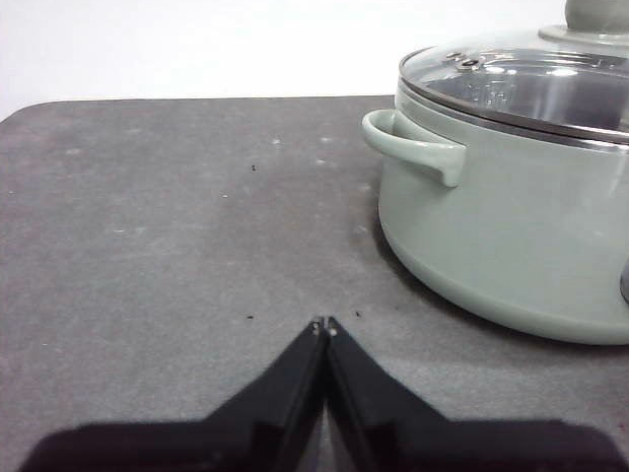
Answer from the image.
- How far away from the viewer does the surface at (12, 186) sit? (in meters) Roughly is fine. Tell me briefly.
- 0.46 metres.
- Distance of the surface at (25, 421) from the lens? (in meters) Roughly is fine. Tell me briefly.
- Maybe 0.24 metres.
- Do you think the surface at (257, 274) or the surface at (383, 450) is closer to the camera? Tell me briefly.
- The surface at (383, 450), by the look of it.
